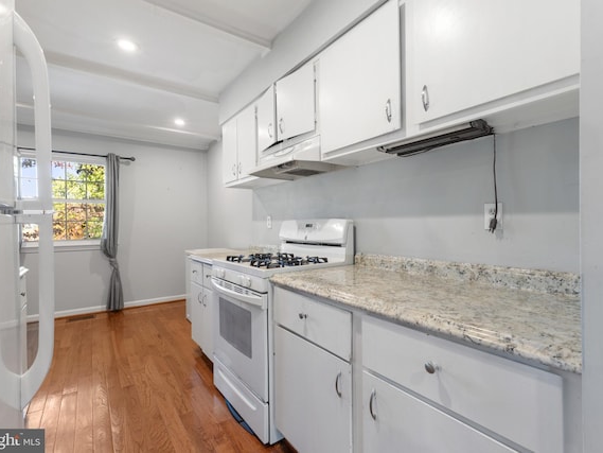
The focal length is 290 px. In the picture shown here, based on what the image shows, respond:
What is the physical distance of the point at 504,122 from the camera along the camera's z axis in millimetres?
1099

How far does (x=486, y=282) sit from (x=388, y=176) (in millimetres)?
772

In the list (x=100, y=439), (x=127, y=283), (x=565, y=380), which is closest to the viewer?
(x=565, y=380)

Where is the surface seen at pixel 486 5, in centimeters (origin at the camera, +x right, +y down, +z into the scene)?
(63, -75, 97)

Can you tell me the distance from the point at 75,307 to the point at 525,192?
500cm

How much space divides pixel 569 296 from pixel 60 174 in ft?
17.2

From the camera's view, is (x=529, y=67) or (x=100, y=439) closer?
(x=529, y=67)

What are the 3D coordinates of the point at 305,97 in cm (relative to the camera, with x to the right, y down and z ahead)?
(3, -82, 185)

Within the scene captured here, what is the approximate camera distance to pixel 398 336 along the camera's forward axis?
0.94 m

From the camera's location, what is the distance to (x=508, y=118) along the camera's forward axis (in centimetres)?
106

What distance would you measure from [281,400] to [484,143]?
1588 millimetres

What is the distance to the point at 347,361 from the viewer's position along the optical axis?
1.15 m

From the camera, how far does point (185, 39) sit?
2.17 metres

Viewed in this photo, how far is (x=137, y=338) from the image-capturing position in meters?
3.18

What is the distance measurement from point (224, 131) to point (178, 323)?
7.89 ft

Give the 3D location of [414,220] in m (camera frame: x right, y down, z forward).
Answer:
(0.62, -0.03, 1.57)

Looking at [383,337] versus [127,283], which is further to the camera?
[127,283]

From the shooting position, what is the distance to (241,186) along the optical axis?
2.96 metres

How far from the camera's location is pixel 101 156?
4.15m

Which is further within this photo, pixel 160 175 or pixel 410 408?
pixel 160 175

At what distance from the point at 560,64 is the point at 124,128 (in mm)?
4465

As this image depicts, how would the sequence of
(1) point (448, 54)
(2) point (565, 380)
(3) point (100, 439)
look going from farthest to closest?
(3) point (100, 439)
(1) point (448, 54)
(2) point (565, 380)

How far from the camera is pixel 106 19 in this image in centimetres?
195
